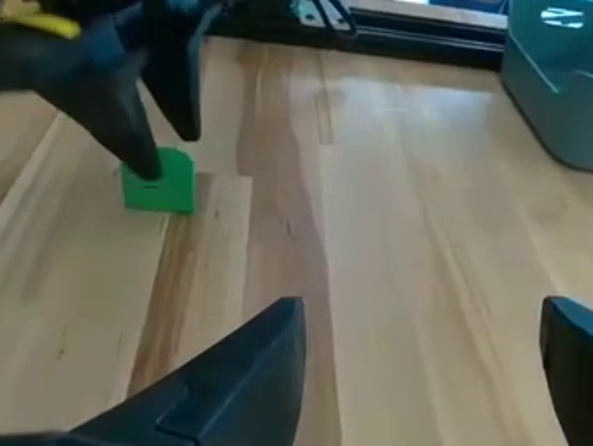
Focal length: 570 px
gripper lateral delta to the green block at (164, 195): 12.9 centimetres left.
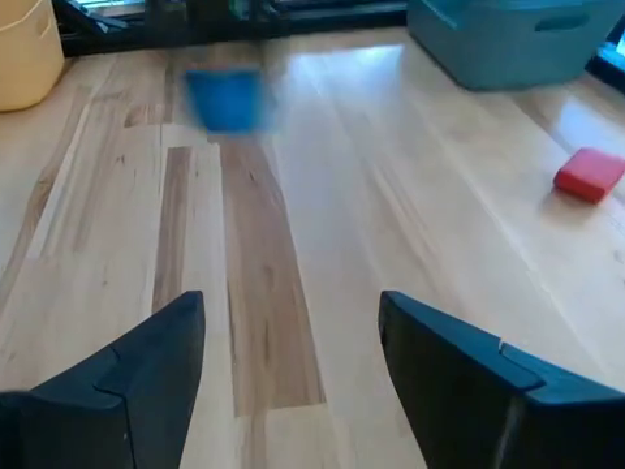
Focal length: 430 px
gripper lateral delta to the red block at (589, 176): 20.4 centimetres right.
